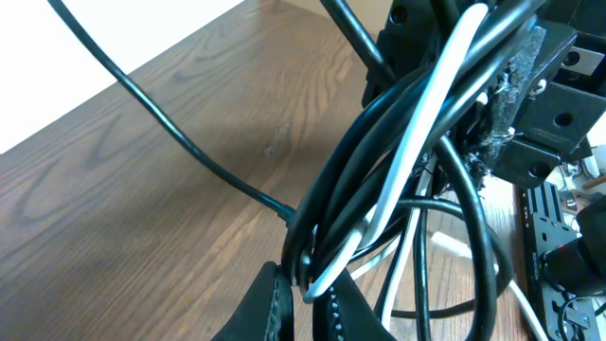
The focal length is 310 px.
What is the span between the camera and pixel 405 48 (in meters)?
0.15

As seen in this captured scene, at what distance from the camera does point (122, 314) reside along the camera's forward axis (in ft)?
1.07

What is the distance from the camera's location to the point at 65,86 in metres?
0.46

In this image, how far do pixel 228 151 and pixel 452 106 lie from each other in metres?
0.46

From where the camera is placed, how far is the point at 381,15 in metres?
0.81

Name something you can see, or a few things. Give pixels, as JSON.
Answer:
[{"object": "white cable", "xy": [418, 142]}]

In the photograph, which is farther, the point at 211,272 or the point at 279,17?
the point at 279,17

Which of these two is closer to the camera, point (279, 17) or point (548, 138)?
point (548, 138)

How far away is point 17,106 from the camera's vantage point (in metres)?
0.41

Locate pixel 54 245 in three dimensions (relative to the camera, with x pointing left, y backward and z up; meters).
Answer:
(0.293, -0.356, -0.088)

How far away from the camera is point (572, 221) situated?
0.52 metres

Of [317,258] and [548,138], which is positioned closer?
[317,258]

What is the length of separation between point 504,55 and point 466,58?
0.040 ft

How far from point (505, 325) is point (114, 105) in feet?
2.19

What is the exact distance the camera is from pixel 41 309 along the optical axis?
0.32 metres

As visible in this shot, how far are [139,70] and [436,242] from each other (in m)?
0.60

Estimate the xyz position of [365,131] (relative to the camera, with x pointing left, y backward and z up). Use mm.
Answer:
(-15, -75, 10)

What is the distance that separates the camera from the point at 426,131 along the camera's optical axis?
0.06 m
